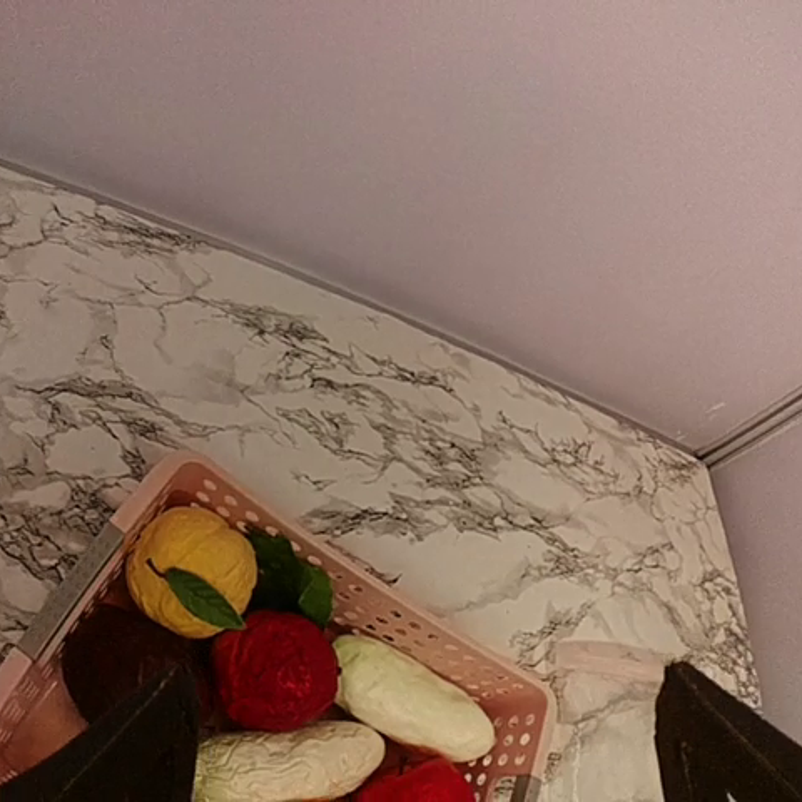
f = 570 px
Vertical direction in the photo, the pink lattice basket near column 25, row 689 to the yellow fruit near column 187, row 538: up.
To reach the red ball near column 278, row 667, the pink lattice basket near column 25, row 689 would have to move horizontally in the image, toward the right.
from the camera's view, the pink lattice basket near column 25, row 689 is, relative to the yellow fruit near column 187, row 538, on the left.
